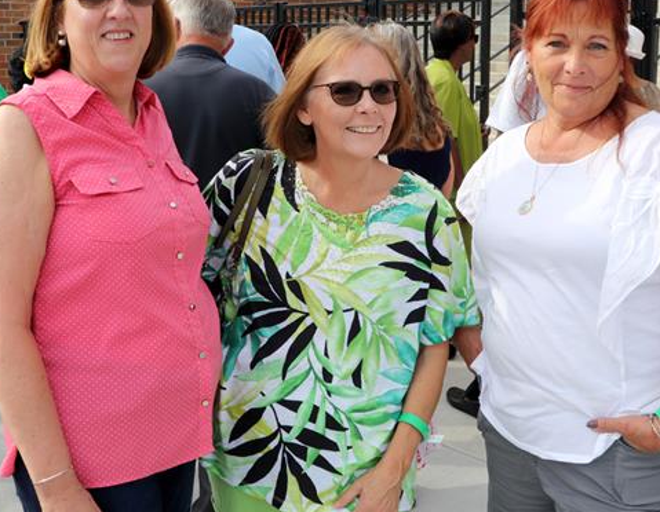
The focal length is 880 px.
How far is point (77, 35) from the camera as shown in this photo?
1.77 meters

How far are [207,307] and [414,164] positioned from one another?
230 centimetres

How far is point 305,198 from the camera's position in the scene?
194 centimetres

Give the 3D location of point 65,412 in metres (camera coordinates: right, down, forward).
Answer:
(-0.50, 0.30, 1.70)

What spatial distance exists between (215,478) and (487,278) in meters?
0.79

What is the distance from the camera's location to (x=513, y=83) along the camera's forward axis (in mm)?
3935

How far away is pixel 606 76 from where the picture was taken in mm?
1871

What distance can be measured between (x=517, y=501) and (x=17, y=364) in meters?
1.14

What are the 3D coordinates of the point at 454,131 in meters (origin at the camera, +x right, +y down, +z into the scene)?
(0.68, -0.68, 4.81)

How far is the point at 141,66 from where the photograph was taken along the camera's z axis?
6.76 ft

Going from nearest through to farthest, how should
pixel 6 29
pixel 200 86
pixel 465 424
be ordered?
pixel 200 86 < pixel 465 424 < pixel 6 29

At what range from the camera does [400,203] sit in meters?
1.92

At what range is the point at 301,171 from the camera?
6.56 feet

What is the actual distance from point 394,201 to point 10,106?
2.63ft

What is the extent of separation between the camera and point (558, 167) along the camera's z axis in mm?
1892

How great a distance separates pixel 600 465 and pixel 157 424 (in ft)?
3.03

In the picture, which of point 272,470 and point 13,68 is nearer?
point 272,470

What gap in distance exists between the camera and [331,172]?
1.96 metres

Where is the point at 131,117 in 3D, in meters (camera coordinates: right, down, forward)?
(-0.42, -0.29, 1.88)

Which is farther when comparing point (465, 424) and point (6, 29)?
point (6, 29)

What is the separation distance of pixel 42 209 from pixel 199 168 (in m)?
1.76

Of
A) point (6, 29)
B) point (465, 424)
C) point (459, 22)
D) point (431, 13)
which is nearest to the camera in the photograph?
point (465, 424)

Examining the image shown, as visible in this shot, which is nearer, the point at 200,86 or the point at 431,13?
the point at 200,86
